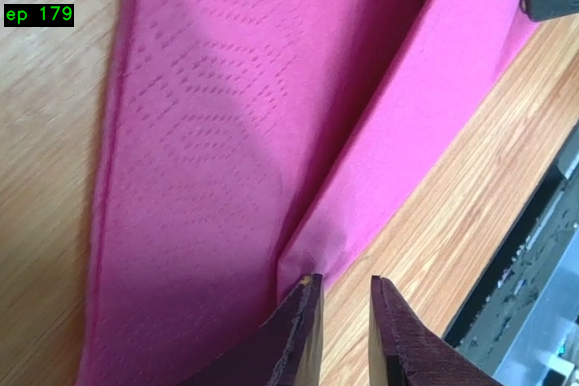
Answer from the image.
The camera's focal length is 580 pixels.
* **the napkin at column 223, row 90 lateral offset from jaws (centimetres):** left 2.0
